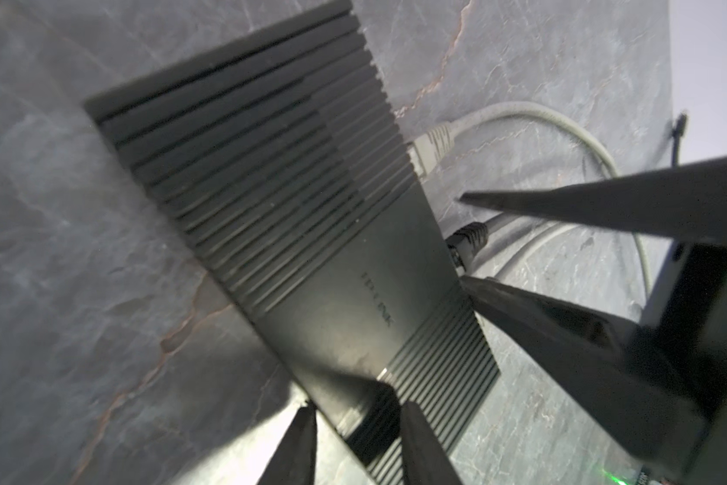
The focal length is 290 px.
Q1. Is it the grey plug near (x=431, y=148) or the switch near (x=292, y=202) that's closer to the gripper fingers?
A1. The switch

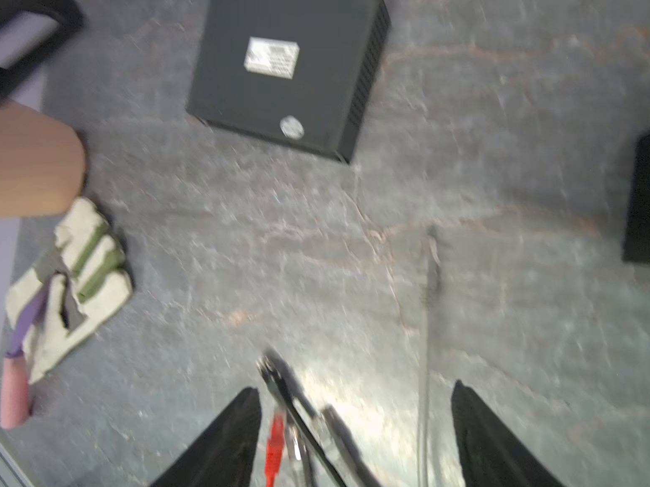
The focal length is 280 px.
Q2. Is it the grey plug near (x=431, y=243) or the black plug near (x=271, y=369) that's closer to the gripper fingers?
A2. The grey plug

